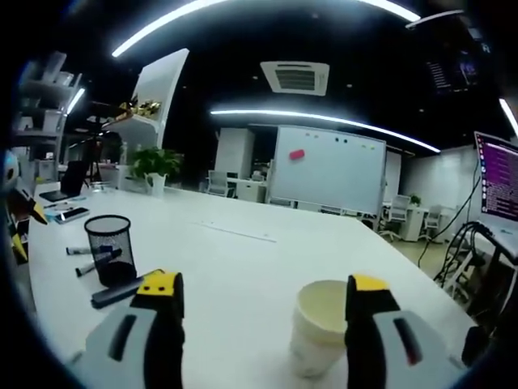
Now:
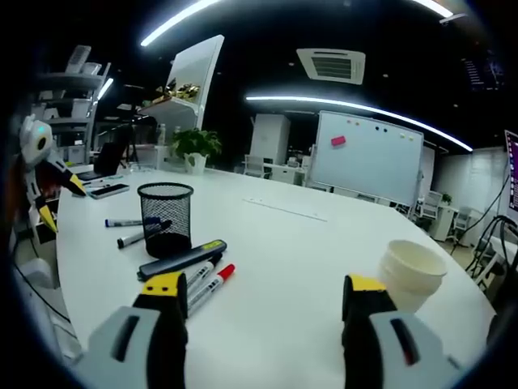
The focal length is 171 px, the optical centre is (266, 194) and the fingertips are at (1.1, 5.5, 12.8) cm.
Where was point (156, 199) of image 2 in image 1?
[98, 235]
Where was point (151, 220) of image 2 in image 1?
[104, 249]
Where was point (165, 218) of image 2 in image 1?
[115, 247]
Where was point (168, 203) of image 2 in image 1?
[109, 238]
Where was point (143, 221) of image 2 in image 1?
[94, 251]
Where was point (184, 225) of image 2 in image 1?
[128, 255]
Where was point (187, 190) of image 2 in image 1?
[126, 224]
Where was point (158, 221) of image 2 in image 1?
[109, 250]
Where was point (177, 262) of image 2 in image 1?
[122, 291]
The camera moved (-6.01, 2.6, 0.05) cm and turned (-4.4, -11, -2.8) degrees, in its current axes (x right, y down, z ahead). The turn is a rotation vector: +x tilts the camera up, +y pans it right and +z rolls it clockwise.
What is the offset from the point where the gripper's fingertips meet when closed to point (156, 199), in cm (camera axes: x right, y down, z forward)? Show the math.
In image 1: (98, 235)
Lens distortion: too large to triangulate
Estimated depth ≈ 18.2 cm
Right of the camera ≈ -13.7 cm
Down from the camera ≈ 0.6 cm
From the fingertips = (right, down, depth) - fingertips = (-13.7, 0.6, 18.2) - (1.1, 5.5, 12.8) = (-14.8, -4.9, 5.4) cm
Between the fingers? no
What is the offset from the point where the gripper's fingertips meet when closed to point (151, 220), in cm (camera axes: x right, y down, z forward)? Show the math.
In image 1: (104, 249)
Lens distortion: too large to triangulate
Estimated depth ≈ 18.9 cm
Right of the camera ≈ -15.3 cm
Down from the camera ≈ 3.5 cm
From the fingertips = (right, down, depth) - fingertips = (-15.3, 3.5, 18.9) - (1.1, 5.5, 12.8) = (-16.4, -2.0, 6.1) cm
Between the fingers? no
